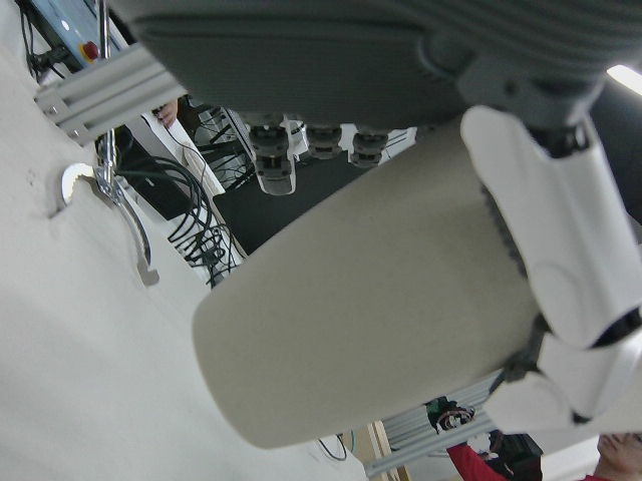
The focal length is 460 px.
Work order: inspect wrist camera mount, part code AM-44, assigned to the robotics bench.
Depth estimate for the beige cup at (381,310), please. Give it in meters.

0.114 m.

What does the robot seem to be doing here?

It seems to be gripping a smooth, rounded object above a white table.

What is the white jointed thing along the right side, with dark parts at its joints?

It looks like a finger or thumb of the robot's hand.

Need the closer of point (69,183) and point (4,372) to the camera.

The closer one is point (4,372).

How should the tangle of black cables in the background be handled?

Keep clear to avoid snagging them.

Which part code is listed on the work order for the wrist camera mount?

AM-44

